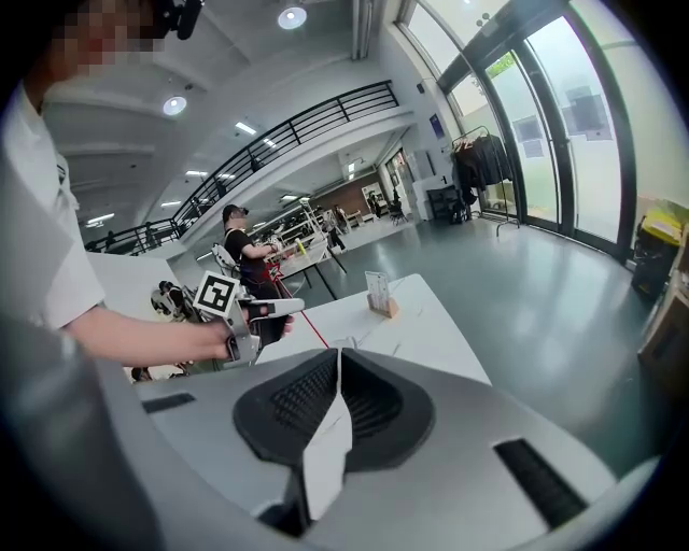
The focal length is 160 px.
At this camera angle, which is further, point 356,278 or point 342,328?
point 356,278

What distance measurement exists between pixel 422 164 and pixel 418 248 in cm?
233.9

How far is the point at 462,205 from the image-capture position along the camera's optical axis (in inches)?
102.69

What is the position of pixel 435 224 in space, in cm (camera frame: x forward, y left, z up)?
(350.4, -222.1, 113.7)

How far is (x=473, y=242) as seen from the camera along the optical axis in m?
2.046

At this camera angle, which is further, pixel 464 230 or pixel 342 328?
pixel 464 230

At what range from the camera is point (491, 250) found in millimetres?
1693

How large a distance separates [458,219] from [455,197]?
470 mm

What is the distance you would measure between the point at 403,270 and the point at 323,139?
10.990 ft

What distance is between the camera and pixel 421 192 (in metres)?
3.558

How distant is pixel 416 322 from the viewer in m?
0.447

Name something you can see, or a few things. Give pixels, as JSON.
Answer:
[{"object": "red stick", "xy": [320, 337]}]

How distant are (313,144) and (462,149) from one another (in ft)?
9.822

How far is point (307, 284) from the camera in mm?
3412

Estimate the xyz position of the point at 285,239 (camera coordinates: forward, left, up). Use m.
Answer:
(4.454, 1.619, 0.926)

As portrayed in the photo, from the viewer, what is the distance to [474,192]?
2.346m

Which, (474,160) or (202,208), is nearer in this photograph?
(474,160)

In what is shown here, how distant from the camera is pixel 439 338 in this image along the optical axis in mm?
362
